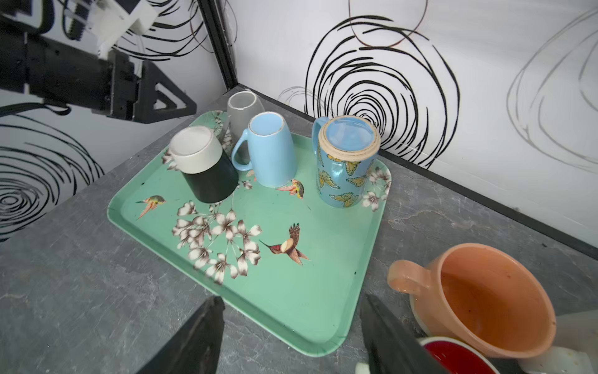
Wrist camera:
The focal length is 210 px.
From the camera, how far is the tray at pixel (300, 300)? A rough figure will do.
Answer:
About 28 cm
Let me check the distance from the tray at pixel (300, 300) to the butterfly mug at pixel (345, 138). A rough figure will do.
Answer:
About 21 cm
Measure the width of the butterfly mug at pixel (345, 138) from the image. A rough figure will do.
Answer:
About 8 cm
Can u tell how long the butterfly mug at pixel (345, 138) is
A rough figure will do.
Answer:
About 13 cm
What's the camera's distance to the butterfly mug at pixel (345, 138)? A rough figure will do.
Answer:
About 28 cm
